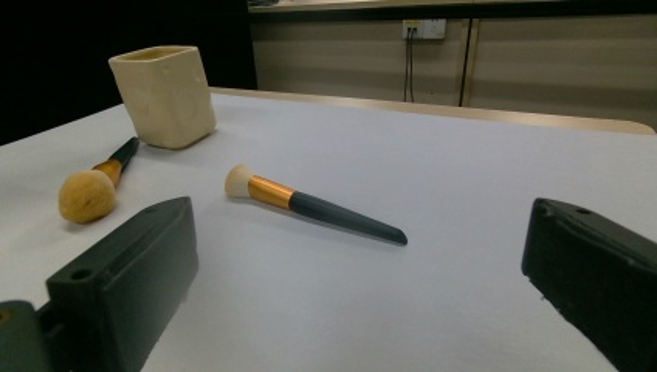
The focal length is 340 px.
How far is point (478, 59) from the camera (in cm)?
136.7
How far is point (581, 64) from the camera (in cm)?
123.1
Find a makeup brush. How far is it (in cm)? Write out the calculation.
Position in the image: (87, 197)
Endpoints: (94, 168), (116, 204)
Size in pixels = √((116 - 94)² + (204 - 168)²) = 42 px
Real size ≈ 3.8 cm
Depth = focal length × real size / size in pixels = 340 × 3.8 / 42 = 30.8 cm
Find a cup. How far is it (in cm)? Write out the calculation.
Position in the image: (158, 73)
Endpoints: (125, 108), (206, 86)
Size in pixels = √((206 - 125)² + (108 - 86)²) = 84 px
Real size ≈ 9.7 cm
Depth = focal length × real size / size in pixels = 340 × 9.7 / 84 = 39.3 cm
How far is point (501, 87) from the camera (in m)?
1.38
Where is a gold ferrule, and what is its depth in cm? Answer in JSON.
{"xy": [267, 191], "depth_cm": 29.1}
